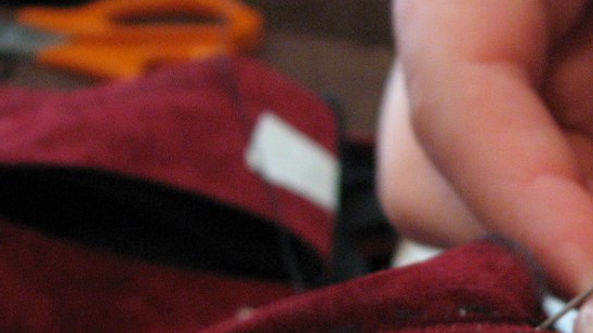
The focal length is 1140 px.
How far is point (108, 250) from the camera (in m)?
0.28
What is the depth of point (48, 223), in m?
0.28
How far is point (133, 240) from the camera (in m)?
0.29
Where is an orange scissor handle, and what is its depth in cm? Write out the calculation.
Location: (146, 29)
Opposite edges: (20, 22), (263, 20)
Size in the image = √((263 - 20)² + (22 - 20)²) = 243 px
Actual size ≈ 8.1 cm
Distance from the camera = focal length · actual size / size in the image = 1140 · 8.1 / 243 = 38.0 cm
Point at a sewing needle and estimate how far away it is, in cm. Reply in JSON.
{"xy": [582, 297], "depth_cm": 18.6}
